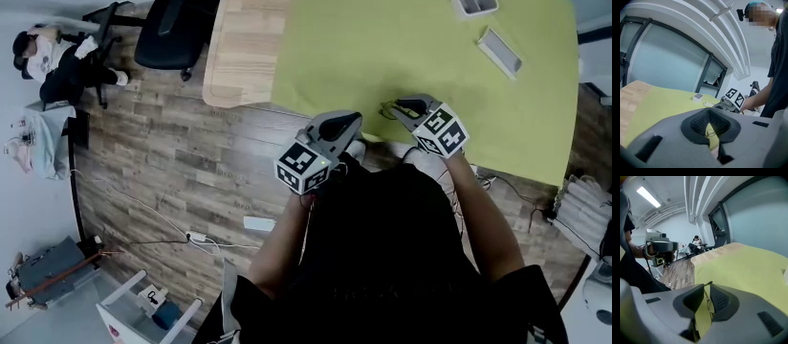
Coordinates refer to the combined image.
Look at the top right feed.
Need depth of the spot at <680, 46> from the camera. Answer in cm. Around 83.5 centimetres.
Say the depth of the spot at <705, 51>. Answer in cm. That's 115.5 centimetres.
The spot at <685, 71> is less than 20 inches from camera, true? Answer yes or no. No.
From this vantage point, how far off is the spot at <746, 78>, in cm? Around 185.0 centimetres.
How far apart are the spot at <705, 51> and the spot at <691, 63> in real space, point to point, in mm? Looks like 498 millimetres.
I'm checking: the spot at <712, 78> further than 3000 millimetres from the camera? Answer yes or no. No.
